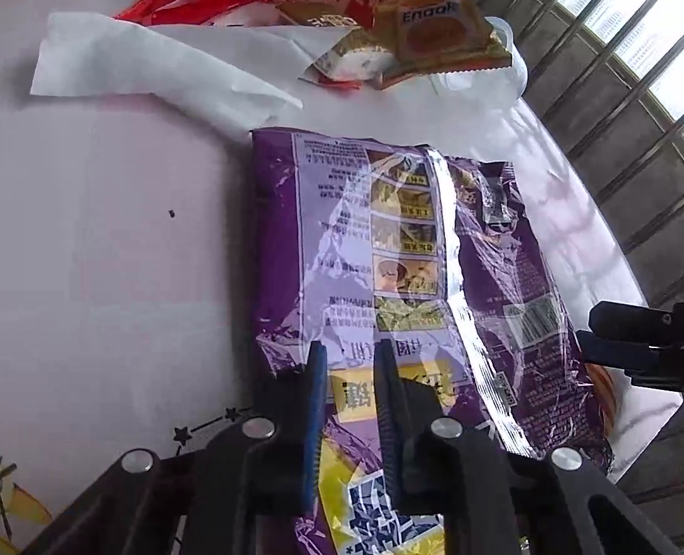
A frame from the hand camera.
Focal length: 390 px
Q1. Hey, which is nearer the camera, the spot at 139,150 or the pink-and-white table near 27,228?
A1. pink-and-white table near 27,228

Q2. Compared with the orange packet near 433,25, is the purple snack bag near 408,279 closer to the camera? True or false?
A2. True.

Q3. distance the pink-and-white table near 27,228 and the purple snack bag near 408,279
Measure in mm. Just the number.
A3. 149

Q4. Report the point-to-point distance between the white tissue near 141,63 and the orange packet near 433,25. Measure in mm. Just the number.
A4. 194

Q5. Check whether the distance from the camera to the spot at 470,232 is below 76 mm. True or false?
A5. False.

